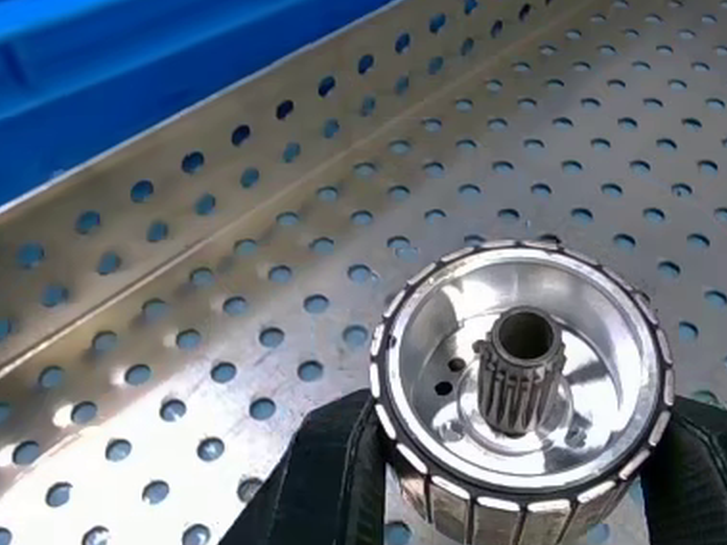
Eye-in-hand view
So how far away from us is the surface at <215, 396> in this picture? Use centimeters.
17.7 centimeters
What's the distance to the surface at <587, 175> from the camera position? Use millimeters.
219 millimeters
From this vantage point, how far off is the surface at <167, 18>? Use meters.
0.195 meters
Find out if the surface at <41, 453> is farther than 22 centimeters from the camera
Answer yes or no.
No
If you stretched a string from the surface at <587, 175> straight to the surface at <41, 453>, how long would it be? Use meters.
0.162 meters
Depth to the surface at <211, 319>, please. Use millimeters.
192 millimeters
